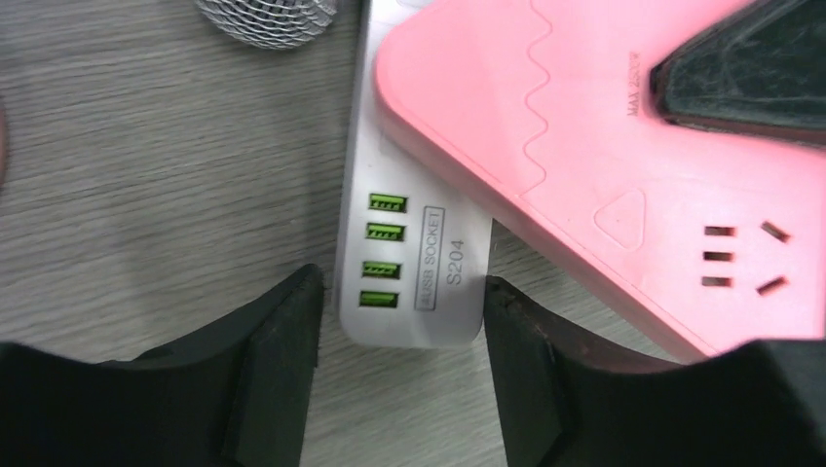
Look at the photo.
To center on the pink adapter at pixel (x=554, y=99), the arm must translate right.
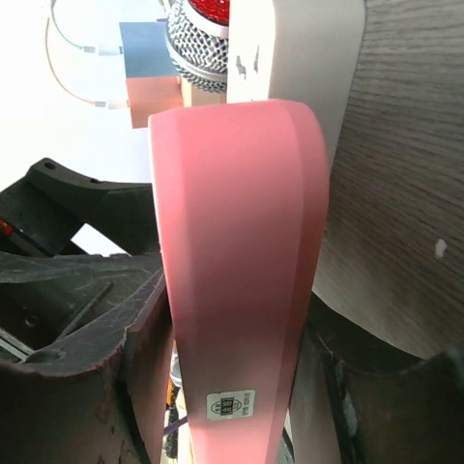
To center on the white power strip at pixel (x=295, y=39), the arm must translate right.
